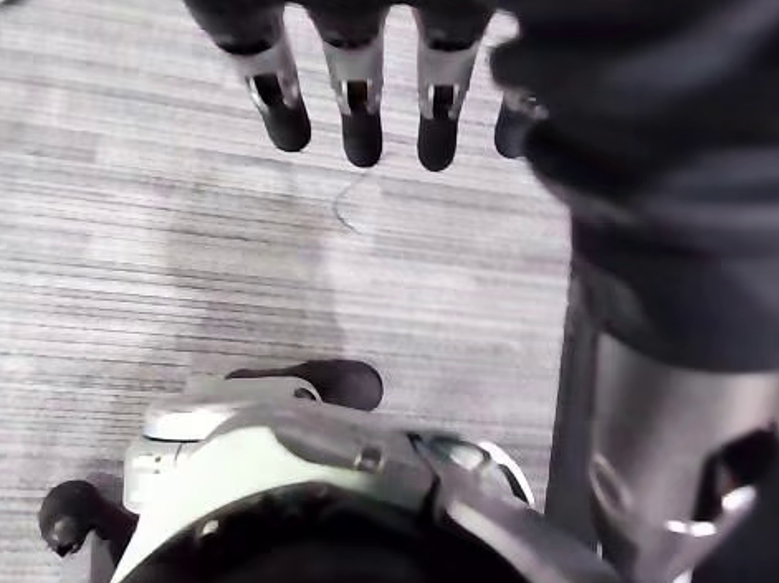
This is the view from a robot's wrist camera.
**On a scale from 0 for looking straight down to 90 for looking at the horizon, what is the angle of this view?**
7°

